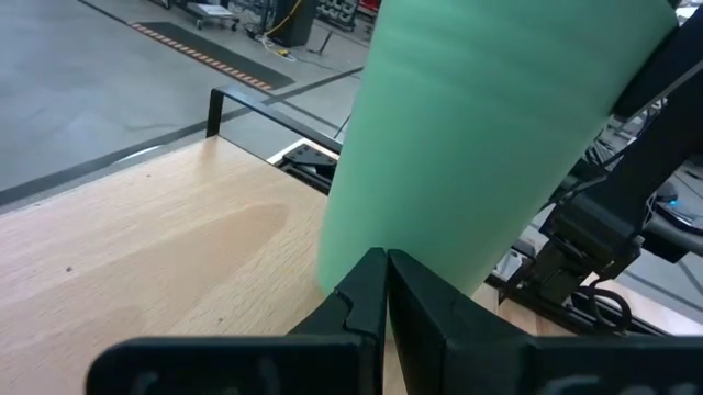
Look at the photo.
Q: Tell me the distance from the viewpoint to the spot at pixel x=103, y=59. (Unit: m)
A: 2.260 metres
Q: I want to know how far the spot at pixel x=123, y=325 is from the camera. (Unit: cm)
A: 11.6 centimetres
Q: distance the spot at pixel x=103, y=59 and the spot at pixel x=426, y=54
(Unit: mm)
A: 2848 millimetres
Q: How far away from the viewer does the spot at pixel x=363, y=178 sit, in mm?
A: 116 millimetres
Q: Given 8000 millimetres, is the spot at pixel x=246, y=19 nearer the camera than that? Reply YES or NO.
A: YES
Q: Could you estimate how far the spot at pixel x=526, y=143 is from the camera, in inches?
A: 3.8 inches
